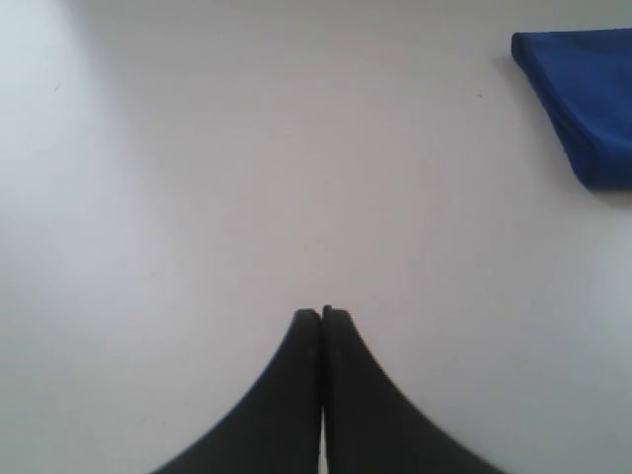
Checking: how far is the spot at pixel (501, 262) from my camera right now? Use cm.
About 26.7 centimetres from the camera.

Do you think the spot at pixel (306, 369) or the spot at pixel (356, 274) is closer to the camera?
It's the spot at pixel (306, 369).

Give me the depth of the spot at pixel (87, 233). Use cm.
Roughly 29.6 centimetres from the viewpoint.

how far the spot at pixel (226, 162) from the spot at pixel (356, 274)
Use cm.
approx 13.3 centimetres

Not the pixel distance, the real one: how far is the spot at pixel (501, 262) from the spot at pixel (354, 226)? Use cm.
About 8.4 centimetres, straight-line.

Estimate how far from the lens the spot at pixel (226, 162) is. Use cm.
Its depth is about 34.1 centimetres.

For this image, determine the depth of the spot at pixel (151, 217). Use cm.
About 30.4 centimetres.

